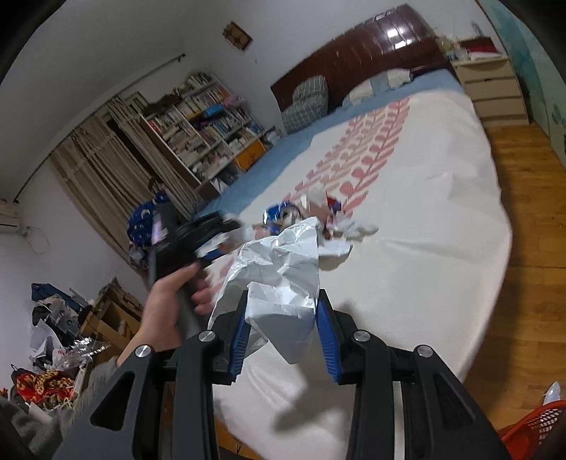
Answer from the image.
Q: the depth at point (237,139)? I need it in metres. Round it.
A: 2.7
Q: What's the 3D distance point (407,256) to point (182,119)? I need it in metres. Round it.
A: 2.9
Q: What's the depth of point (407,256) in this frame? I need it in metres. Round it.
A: 0.2
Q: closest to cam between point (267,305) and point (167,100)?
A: point (267,305)
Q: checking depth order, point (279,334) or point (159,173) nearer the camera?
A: point (279,334)
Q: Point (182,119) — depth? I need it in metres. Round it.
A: 2.2
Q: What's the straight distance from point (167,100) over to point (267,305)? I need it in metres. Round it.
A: 3.0
